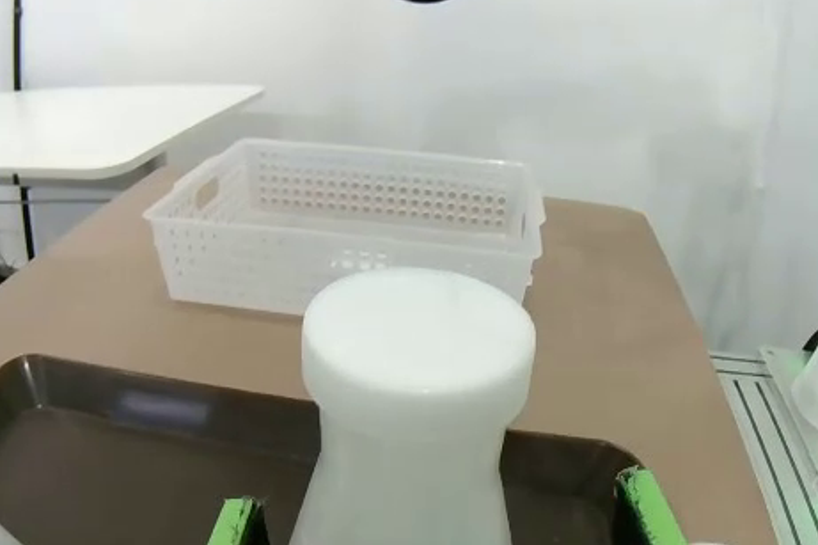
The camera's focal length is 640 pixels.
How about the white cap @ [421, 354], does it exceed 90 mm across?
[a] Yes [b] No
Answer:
b
